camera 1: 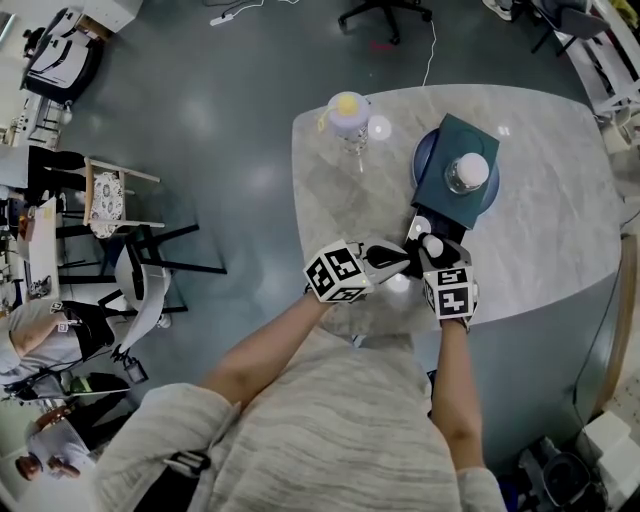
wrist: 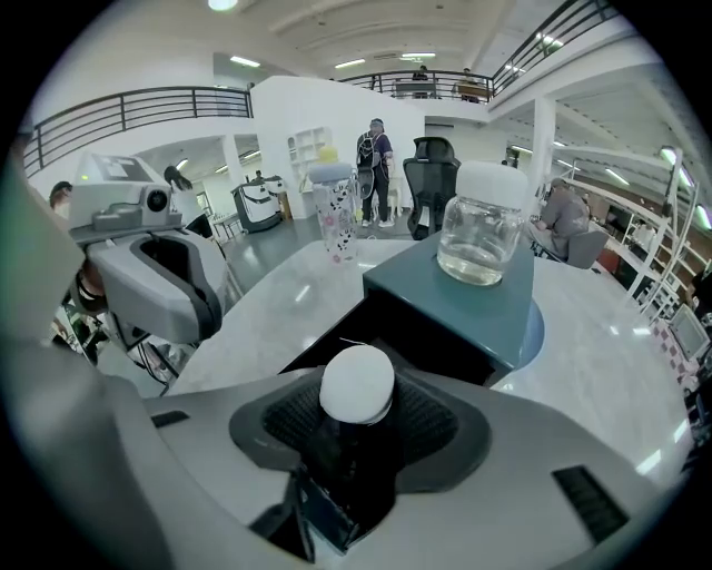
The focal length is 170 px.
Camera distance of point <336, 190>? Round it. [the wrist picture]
28 centimetres
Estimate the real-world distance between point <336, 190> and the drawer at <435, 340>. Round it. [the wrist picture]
28 centimetres
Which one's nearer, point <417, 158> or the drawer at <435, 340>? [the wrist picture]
The drawer at <435, 340>
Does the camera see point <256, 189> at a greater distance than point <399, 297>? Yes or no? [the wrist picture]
Yes
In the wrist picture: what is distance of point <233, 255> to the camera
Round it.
261 centimetres
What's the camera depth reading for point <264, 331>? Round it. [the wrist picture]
26 centimetres
